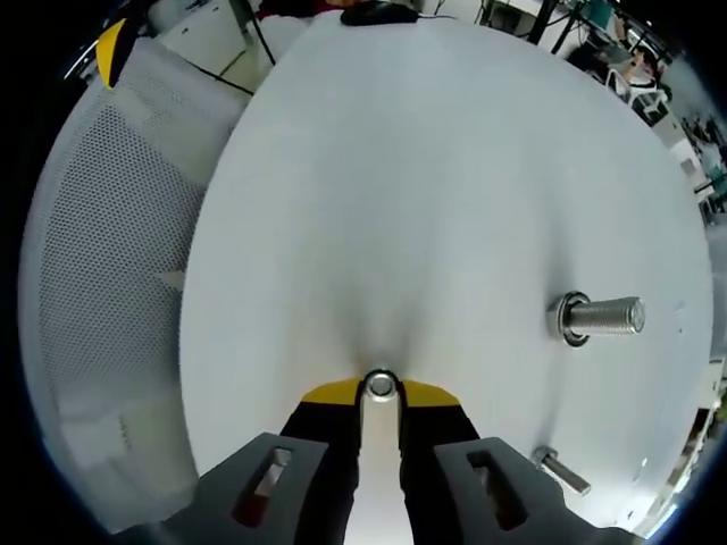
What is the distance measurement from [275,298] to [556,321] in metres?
0.167

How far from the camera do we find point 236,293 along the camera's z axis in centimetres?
13.3

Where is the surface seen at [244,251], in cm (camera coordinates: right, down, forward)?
(-8.0, -1.7, 13.7)

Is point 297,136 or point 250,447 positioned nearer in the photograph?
point 250,447

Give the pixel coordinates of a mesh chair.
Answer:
(101, 284)

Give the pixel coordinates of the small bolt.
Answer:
[561, 469]

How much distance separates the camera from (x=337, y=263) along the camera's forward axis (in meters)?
0.133

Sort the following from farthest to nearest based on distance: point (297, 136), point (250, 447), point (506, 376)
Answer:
point (297, 136), point (506, 376), point (250, 447)

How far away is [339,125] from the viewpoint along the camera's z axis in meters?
0.150

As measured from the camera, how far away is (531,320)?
12.3 cm

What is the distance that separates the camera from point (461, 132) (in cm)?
14.6

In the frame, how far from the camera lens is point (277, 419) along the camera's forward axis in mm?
120

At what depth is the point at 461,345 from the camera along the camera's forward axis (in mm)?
123

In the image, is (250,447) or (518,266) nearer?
(250,447)

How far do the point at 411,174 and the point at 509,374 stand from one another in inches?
5.38

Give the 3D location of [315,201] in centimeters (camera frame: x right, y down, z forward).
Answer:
(-3.4, -4.7, 14.0)

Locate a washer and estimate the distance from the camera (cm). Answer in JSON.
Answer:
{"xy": [381, 385], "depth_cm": 11.9}

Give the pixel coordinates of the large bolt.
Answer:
(595,315)

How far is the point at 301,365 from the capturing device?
0.125 m

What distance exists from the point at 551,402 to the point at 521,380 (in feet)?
0.120

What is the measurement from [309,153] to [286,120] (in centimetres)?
4.8
